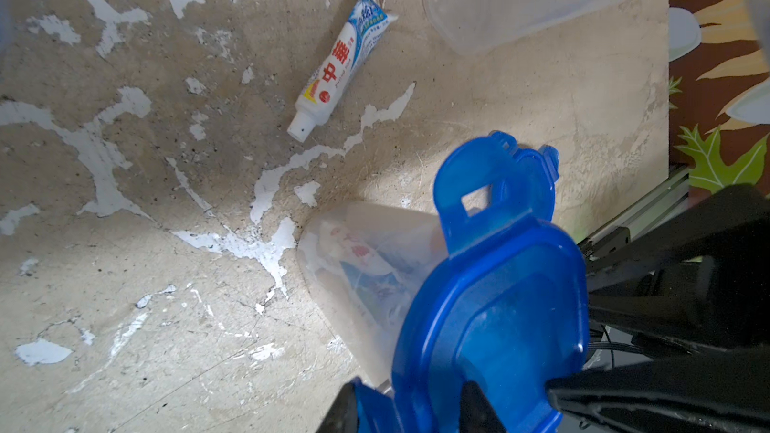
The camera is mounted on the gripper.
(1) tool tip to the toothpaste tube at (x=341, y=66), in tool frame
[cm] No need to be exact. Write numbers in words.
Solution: left: four centimetres, up: eight centimetres, forward: fourteen centimetres
